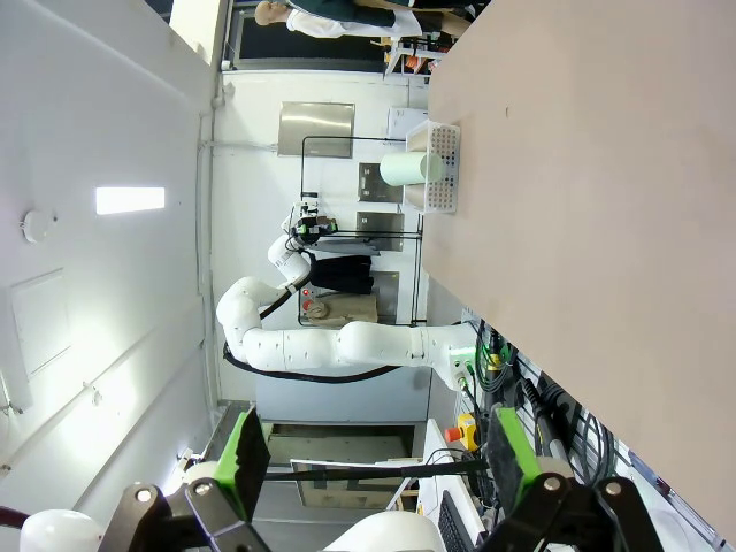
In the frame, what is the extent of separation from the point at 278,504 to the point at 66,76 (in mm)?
3457

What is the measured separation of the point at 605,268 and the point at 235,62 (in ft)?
14.870

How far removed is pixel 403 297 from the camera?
439.4 centimetres

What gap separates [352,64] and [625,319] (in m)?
4.293

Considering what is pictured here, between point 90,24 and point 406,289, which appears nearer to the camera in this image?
point 90,24

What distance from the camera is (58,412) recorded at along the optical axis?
1742mm

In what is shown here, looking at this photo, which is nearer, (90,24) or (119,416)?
(90,24)

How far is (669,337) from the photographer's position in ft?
0.926

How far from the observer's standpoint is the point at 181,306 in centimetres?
357.2

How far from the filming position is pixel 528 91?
0.528 m

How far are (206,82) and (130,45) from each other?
1595 millimetres

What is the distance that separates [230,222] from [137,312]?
1666 mm

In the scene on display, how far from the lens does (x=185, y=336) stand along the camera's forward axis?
3.693 m

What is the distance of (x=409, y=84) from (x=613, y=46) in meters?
4.111

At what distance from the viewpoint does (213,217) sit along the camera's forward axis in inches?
161.59

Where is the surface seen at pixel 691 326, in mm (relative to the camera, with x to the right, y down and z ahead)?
(248, 25, 257)

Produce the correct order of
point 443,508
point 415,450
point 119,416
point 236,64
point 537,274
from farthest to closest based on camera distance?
point 415,450, point 236,64, point 119,416, point 443,508, point 537,274

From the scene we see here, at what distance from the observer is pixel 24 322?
59.18 inches

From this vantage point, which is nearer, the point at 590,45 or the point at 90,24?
the point at 590,45

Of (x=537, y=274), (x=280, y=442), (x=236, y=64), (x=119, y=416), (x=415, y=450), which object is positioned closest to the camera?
(x=537, y=274)

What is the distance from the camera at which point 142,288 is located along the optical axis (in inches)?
109.97

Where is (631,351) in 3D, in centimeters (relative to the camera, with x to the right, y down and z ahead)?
(24.0, 5.3, 33.3)

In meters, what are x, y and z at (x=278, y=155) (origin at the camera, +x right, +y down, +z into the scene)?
(-0.939, -1.395, 4.024)
